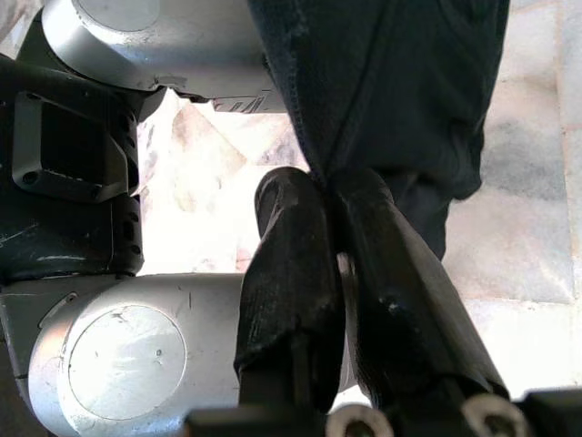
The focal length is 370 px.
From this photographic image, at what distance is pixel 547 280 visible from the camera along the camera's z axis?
647 millimetres

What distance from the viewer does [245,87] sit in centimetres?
28.2

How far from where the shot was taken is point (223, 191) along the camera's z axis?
3.513 feet

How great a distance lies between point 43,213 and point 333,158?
0.17m

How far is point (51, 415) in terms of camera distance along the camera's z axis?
16.6 centimetres

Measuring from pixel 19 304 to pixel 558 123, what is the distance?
858 mm

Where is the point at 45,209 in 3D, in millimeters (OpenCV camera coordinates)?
(-127, -2, 188)

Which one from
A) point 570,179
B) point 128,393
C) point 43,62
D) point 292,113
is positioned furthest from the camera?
point 570,179

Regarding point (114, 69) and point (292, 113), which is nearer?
point (292, 113)

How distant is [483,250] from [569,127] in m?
0.29

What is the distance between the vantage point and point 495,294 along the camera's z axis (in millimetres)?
665

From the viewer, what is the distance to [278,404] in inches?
2.47

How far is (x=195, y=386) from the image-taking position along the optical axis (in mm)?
171

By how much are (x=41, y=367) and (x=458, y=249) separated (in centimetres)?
69.6

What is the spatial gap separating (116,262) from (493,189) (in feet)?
2.29

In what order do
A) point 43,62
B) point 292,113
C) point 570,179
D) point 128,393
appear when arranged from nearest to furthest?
point 292,113
point 128,393
point 43,62
point 570,179

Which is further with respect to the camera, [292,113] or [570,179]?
[570,179]

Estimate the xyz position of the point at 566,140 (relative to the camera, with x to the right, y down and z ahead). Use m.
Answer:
(0.523, -0.137, 0.689)

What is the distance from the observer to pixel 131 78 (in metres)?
0.25

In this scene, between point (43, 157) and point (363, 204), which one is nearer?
point (363, 204)

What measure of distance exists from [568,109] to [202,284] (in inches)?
31.84

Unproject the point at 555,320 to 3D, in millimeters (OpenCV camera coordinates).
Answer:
(459, 188, 631)

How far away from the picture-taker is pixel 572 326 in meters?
0.62
